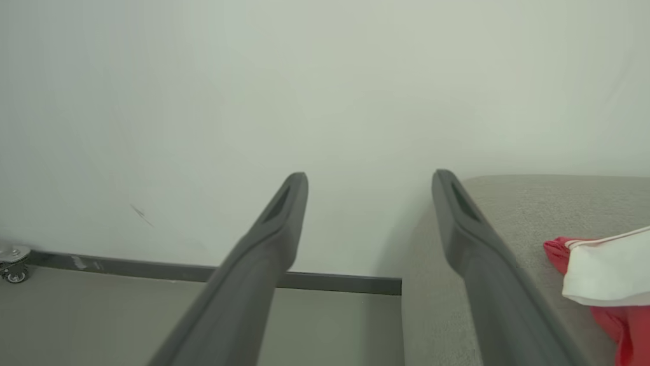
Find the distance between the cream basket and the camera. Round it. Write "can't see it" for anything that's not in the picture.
can't see it

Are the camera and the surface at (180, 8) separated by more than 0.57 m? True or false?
False

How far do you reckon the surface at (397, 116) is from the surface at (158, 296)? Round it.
Roughly 0.60 m

